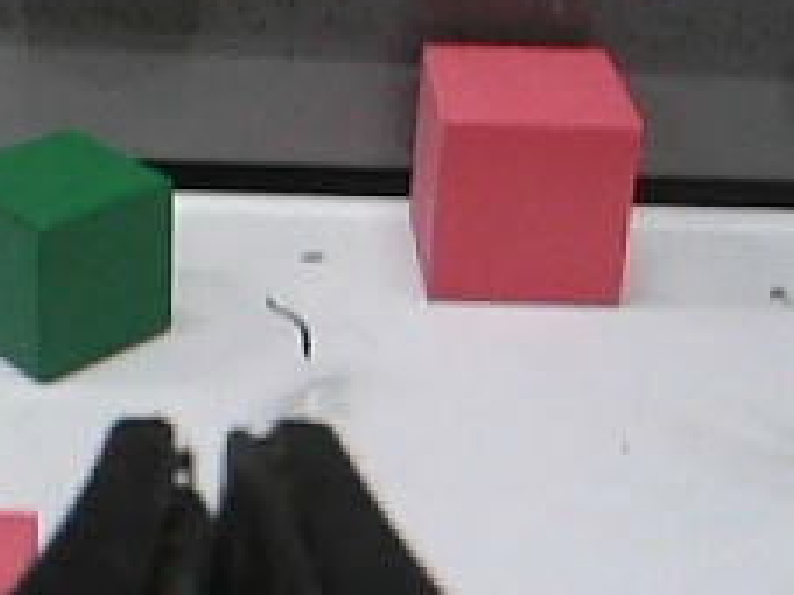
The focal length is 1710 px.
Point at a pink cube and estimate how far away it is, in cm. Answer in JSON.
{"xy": [529, 127], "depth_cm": 49.7}
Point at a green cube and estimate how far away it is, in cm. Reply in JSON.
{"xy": [54, 222], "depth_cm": 45.7}
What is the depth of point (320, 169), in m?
0.589
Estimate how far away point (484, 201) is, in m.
0.507
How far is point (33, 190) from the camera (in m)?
0.472
